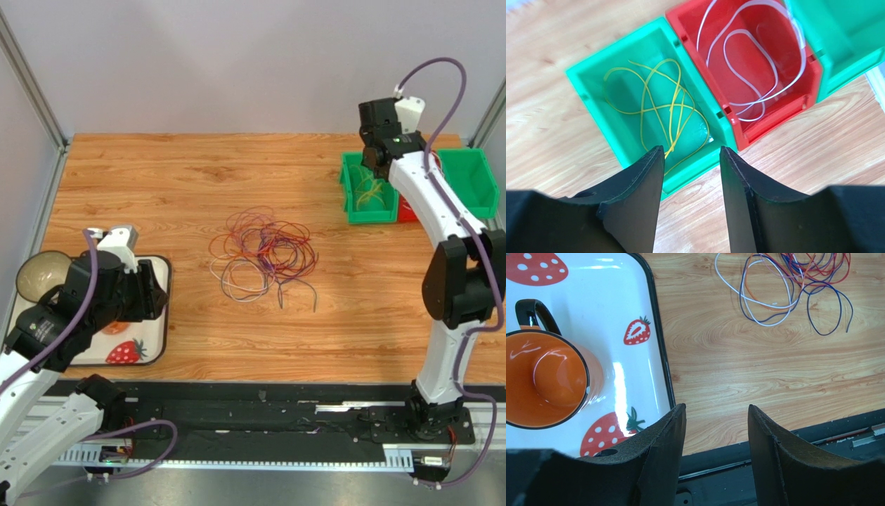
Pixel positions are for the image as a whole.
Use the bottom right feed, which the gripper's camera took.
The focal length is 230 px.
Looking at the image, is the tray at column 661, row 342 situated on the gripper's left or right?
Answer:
Left.
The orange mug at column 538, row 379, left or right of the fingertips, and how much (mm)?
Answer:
Left by 214 millimeters.
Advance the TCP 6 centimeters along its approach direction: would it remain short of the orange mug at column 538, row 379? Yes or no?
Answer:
Yes.
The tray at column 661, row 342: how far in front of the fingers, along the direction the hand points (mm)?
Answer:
153 millimeters.
